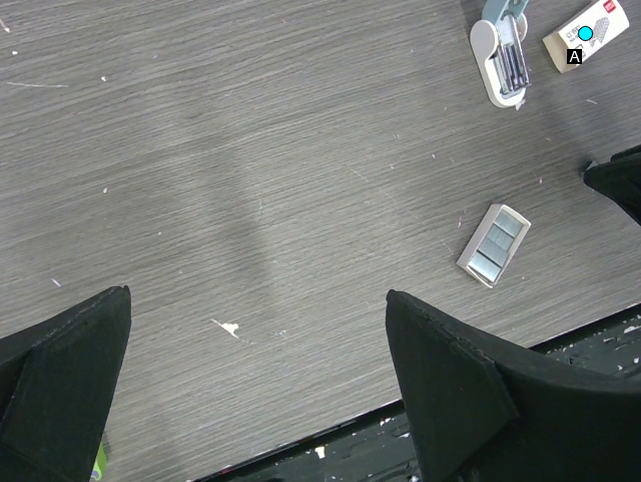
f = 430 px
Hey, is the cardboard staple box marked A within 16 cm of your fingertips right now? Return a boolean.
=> false
